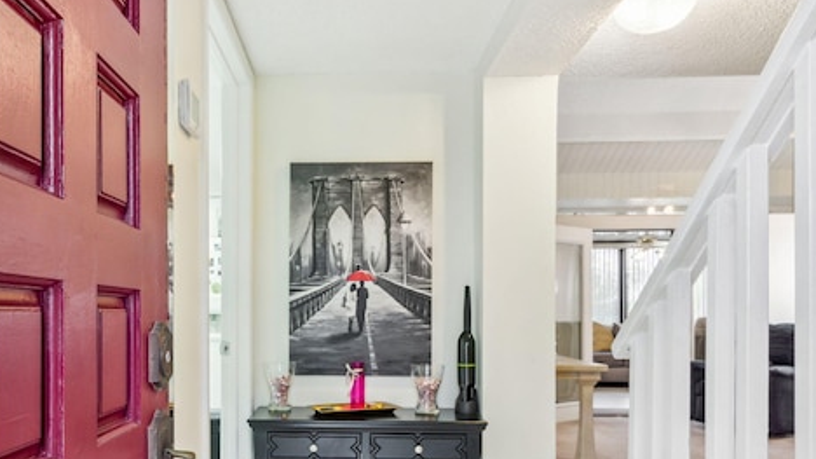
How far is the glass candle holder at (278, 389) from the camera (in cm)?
295.3
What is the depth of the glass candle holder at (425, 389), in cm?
289.1
